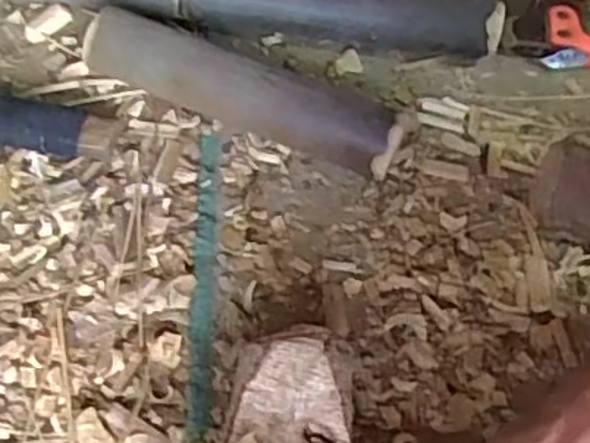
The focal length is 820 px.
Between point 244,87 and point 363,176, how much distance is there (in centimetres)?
11.9

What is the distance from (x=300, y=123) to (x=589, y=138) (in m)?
0.260

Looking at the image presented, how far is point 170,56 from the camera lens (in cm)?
62.6

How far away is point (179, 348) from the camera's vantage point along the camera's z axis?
1.830 feet

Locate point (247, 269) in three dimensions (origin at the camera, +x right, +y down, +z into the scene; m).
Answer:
(-0.036, 0.035, 0.603)

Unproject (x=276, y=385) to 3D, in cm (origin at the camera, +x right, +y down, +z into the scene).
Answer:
(-1.2, 9.9, 50.0)

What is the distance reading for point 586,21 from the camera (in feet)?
2.550

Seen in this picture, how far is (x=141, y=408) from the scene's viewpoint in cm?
53.6

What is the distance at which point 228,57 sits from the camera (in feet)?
2.072

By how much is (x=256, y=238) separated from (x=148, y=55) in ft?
0.544

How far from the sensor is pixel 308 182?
660 millimetres

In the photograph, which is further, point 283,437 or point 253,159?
point 253,159

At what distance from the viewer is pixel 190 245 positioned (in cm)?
60.6

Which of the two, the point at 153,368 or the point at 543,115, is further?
the point at 543,115

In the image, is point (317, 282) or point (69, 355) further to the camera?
point (317, 282)

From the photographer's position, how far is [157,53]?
628mm

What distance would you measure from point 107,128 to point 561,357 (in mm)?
373

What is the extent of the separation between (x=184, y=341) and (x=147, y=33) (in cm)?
24.4

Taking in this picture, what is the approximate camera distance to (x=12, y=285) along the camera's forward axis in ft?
1.868

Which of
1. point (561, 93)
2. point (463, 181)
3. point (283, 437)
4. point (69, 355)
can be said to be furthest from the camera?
point (561, 93)

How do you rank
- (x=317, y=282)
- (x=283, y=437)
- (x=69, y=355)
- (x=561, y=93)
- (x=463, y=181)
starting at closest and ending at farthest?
(x=283, y=437), (x=69, y=355), (x=317, y=282), (x=463, y=181), (x=561, y=93)

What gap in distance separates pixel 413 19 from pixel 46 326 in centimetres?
39.7

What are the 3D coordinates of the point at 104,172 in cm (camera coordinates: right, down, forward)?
(-14.7, -3.8, 62.5)
